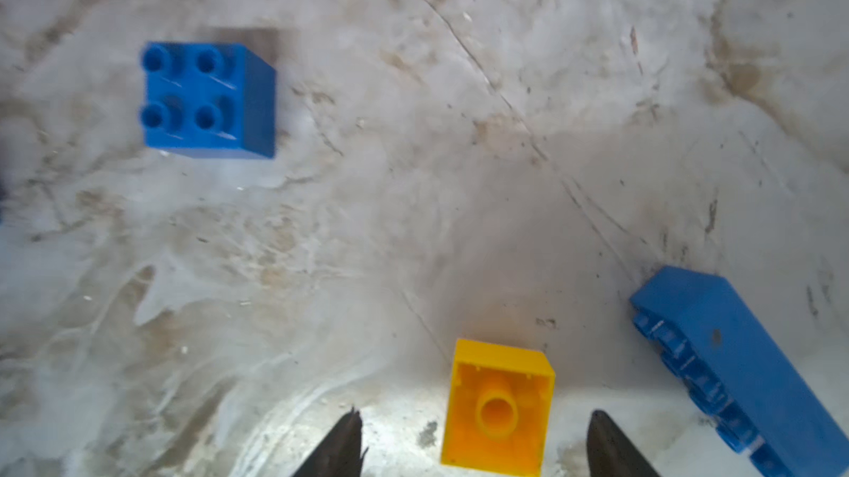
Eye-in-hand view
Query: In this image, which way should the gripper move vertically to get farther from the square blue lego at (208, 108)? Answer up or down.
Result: down
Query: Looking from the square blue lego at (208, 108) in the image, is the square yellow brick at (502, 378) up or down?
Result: down
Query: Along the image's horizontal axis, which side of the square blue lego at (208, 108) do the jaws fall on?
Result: right
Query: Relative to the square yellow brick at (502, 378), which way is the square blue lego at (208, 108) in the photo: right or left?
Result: left
